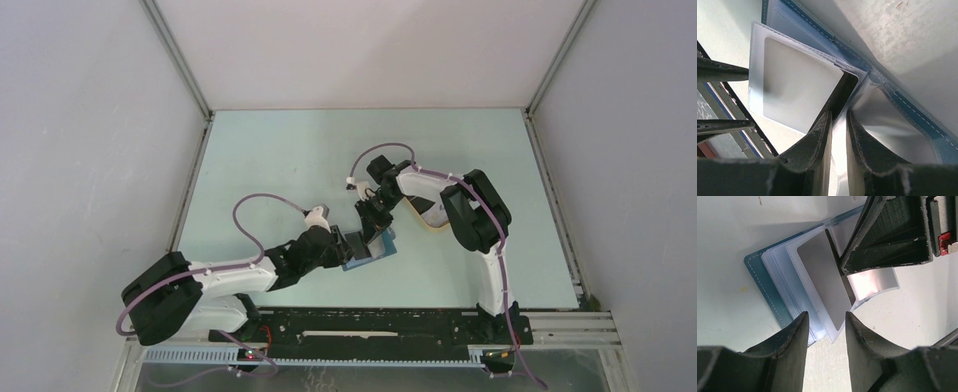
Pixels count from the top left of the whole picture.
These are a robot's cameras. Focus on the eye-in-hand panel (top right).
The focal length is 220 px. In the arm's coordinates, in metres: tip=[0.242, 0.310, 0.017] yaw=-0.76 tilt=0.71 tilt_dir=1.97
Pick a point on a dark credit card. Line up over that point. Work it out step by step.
Dark credit card: pixel (841, 96)
Going straight down, the gripper lands at: (844, 111)
Error right in the picture ≈ 0.006 m
Error up in the picture ≈ 0.022 m
Picture right, in the arm's axes = (cos(yaw), sin(yaw)) = (cos(-0.76), sin(-0.76)) = (0.725, -0.689)
Picture up, in the arm's axes = (-sin(yaw), cos(yaw)) = (0.689, 0.725)
Move = error right × picture right + error up × picture up = 0.006 × (0.725, -0.689) + 0.022 × (0.689, 0.725) = (0.020, 0.012) m
New position = tip + move = (0.242, 0.310) + (0.020, 0.012) = (0.262, 0.322) m
Length of the move = √(0.020² + 0.012²) = 0.023 m
Already lined up (within 0.02 m)? 0.023 ≥ 0.02, so no
